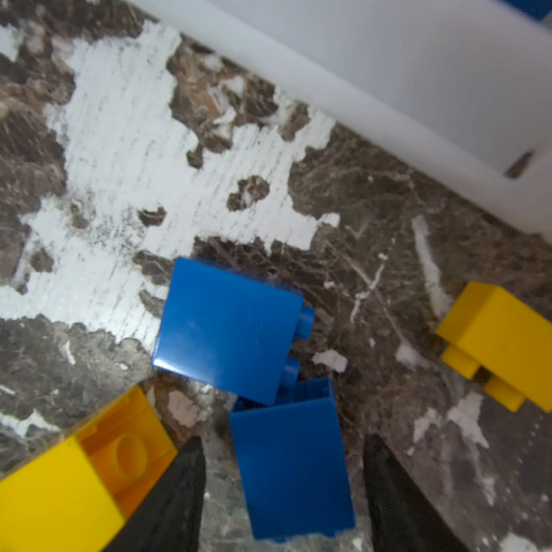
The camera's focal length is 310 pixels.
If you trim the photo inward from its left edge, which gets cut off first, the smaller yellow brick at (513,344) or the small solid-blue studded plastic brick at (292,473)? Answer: The small solid-blue studded plastic brick
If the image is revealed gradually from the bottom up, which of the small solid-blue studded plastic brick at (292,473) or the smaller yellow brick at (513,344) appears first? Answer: The small solid-blue studded plastic brick
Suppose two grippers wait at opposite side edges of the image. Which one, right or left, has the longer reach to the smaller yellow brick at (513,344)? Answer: Left
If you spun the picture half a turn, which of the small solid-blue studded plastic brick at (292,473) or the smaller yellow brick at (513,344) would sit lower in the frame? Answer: The smaller yellow brick
